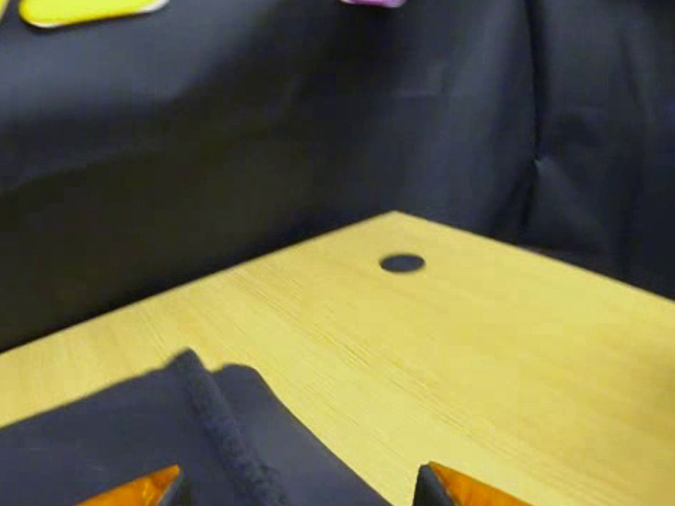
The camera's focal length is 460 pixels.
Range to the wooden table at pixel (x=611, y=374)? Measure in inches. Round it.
11

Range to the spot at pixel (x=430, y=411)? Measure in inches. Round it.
11

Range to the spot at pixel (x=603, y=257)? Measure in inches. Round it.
31

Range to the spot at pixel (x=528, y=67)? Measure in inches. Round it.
29

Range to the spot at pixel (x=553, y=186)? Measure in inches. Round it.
32

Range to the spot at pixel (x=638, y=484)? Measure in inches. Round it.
8

